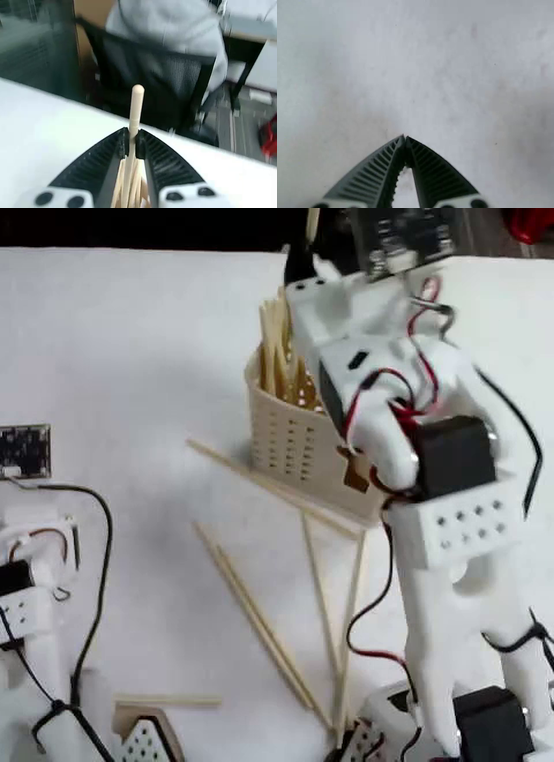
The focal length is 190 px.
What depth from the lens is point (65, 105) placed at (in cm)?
54.2

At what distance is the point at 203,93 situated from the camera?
64.2 cm

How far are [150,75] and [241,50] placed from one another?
3.786ft

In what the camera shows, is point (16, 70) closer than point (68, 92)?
Yes

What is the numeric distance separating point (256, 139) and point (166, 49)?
4.342ft

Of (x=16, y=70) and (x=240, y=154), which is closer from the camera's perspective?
(x=16, y=70)

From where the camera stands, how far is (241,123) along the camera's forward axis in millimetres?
1655

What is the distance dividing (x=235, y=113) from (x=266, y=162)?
0.49 metres

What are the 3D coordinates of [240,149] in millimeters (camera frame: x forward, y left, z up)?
(1433, -715, -333)

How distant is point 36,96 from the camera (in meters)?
0.56

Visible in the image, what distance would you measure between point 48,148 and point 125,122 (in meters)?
0.19

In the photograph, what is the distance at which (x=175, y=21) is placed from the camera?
60.1 cm

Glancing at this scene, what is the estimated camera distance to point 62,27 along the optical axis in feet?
3.39

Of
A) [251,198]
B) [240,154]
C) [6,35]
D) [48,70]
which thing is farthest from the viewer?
[240,154]

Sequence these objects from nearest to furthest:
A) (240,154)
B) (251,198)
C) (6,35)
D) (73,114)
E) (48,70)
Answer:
(251,198)
(73,114)
(6,35)
(48,70)
(240,154)

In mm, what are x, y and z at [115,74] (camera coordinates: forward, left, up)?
(758, 106, 114)

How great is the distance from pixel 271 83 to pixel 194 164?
6.188ft

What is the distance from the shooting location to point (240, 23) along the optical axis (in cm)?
143.1

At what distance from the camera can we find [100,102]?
91.7 cm

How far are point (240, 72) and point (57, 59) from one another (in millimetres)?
1579

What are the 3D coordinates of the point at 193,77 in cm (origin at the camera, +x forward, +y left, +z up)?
(61.0, -16.0, 8.3)

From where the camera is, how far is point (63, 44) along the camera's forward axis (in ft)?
3.54

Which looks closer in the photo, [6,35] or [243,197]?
[243,197]
